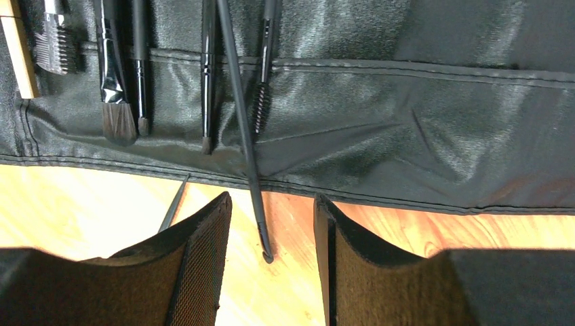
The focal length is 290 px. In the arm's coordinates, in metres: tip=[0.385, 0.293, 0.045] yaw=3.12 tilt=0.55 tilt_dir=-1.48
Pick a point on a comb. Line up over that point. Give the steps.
Comb: pixel (57, 41)
Where the gripper would land: (278, 181)
Error right in the image ~ -0.113 m
Error up in the image ~ 0.078 m
Image right, in the arm's axes = (cos(yaw), sin(yaw)) = (cos(3.12), sin(3.12)) = (-1.000, 0.022)
Image up, in the arm's axes = (-sin(yaw), cos(yaw)) = (-0.022, -1.000)
Move = error right * image right + error up * image up = -0.113 * (-1.000, 0.022) + 0.078 * (-0.022, -1.000) = (0.111, -0.080) m
Goal = tip + move = (0.385, 0.293) + (0.111, -0.080) = (0.496, 0.213) m
Length of the move = sqrt(0.111**2 + (-0.080)**2) = 0.137 m
Lined up already (within 0.02 m)? 0.137 >= 0.02, so no
